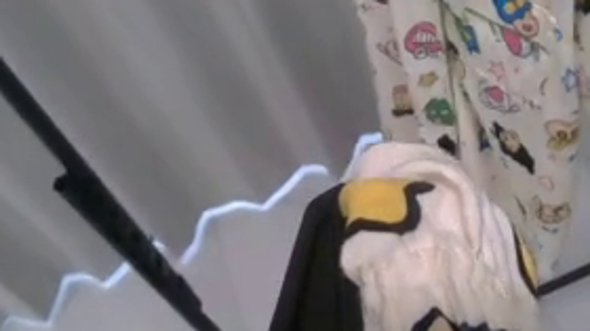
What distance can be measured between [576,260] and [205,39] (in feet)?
2.68

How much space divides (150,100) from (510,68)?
889 mm

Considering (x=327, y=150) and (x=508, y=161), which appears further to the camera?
(x=327, y=150)

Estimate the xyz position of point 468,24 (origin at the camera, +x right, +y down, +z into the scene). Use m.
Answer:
(0.167, -0.134, 0.667)

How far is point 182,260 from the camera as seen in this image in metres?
1.61

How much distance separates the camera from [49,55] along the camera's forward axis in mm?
1270

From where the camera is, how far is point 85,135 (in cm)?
140.1

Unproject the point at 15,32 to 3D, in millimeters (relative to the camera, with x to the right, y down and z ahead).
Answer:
(-489, -231, 1223)

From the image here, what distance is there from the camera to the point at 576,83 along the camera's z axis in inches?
24.35

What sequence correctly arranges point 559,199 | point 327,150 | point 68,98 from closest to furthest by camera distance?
1. point 559,199
2. point 68,98
3. point 327,150

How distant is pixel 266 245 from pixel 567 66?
1.03m

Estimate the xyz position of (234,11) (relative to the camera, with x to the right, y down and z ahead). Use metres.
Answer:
(-0.111, -0.285, 1.312)

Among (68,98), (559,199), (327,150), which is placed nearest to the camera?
(559,199)

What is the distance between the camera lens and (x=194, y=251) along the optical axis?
1.62m

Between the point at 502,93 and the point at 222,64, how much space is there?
78.7cm

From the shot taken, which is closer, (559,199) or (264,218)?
(559,199)

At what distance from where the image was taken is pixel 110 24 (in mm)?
1269

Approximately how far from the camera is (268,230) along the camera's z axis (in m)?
1.58

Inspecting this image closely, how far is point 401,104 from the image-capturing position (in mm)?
872

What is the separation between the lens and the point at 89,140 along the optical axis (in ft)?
4.62

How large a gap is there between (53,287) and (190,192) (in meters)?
0.41

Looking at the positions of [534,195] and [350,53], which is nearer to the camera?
[534,195]

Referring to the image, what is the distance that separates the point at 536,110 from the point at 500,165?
131 millimetres
